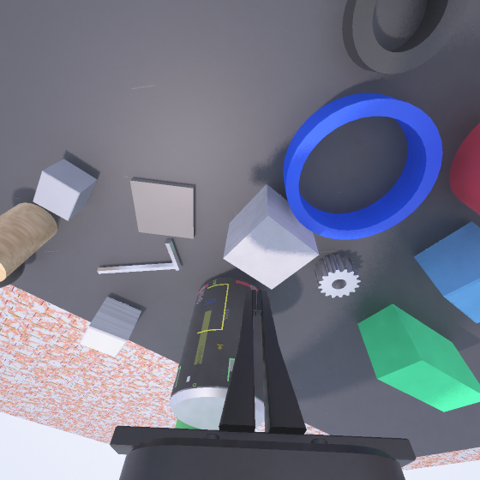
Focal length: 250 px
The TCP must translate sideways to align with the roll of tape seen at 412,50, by 0.074 meters right.
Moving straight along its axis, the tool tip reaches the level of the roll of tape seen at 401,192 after 0.065 meters.
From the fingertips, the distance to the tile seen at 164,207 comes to 0.108 meters.
